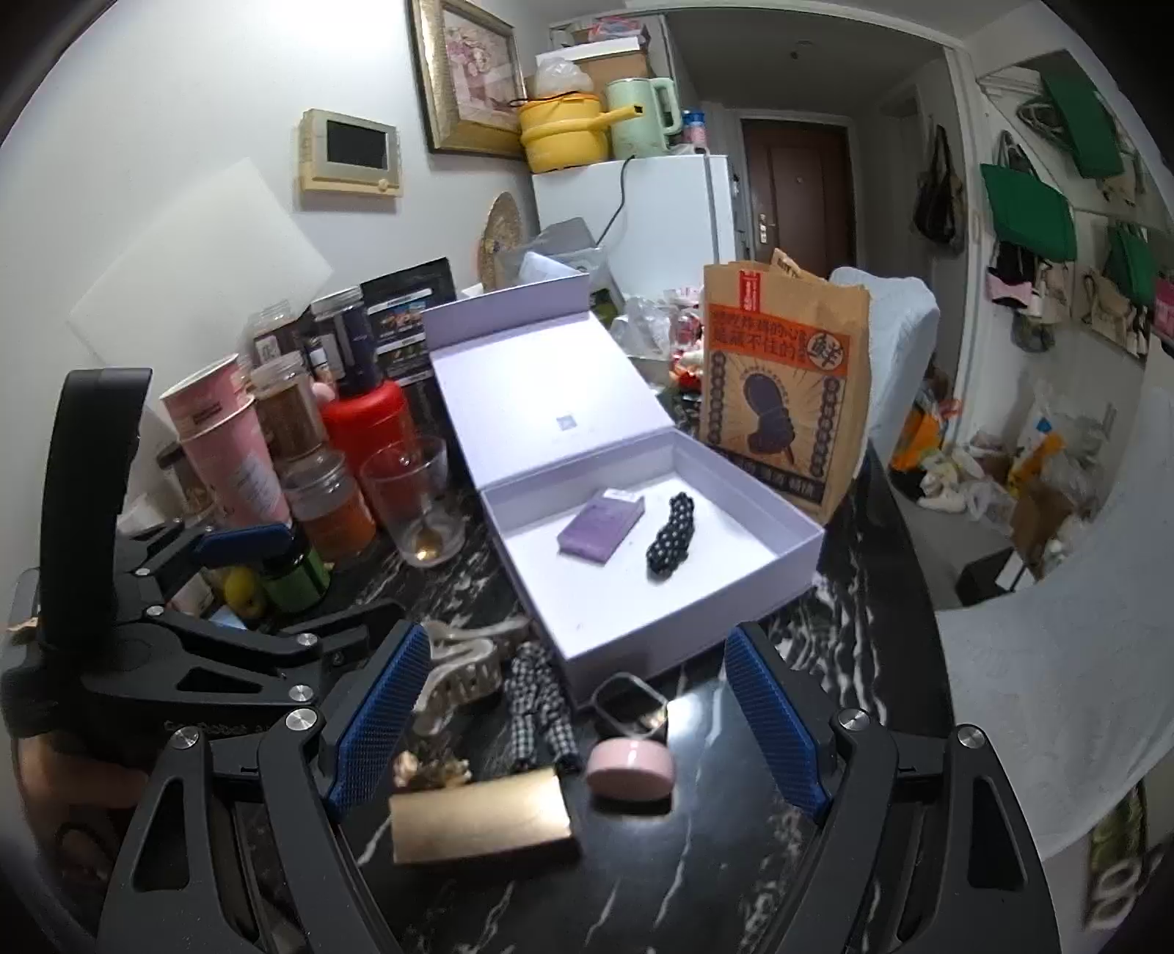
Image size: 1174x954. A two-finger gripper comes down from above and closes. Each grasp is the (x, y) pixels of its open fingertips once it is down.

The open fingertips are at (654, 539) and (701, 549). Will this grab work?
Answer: Yes

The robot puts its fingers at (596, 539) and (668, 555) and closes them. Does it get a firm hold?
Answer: No

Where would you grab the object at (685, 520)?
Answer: [[663, 514], [687, 573]]

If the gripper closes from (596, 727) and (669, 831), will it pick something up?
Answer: Yes

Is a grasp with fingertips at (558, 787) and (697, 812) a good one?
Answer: No

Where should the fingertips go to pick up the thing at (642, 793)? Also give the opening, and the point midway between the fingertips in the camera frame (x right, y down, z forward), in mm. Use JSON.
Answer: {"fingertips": [[574, 774], [690, 776]], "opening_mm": 67, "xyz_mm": [31, 158, 223]}

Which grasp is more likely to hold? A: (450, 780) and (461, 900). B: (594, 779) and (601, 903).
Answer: A

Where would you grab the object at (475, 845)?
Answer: [[489, 773], [564, 882]]

